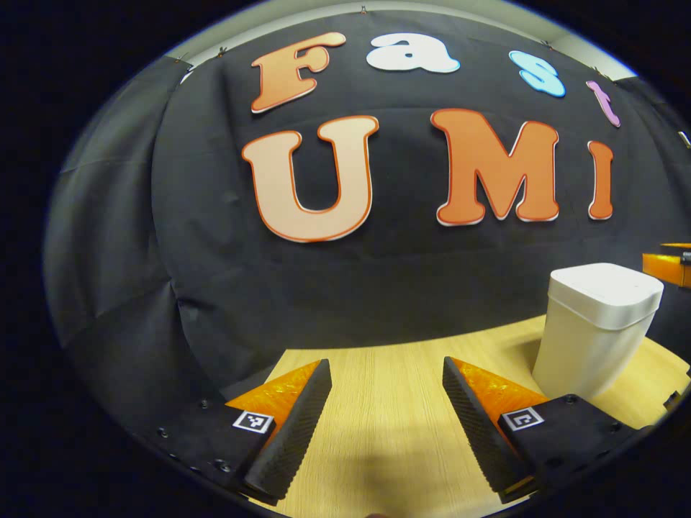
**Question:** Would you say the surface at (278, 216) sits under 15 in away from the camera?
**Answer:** Nope.

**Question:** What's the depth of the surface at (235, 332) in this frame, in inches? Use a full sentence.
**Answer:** The surface at (235, 332) appears at a camera distance of 21.9 in.

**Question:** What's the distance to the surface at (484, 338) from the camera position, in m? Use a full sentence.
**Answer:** In camera coordinates, the surface at (484, 338) has a depth of 0.521 m.

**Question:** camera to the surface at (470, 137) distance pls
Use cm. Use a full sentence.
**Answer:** The surface at (470, 137) lies at roughly 40.4 cm from the camera.

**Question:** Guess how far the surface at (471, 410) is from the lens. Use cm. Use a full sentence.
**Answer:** The surface at (471, 410) lies at roughly 7.5 cm from the camera.

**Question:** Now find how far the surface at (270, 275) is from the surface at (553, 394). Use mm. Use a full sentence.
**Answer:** In the real scene, the surface at (553, 394) and the surface at (270, 275) are separated by 700 mm, point to point.

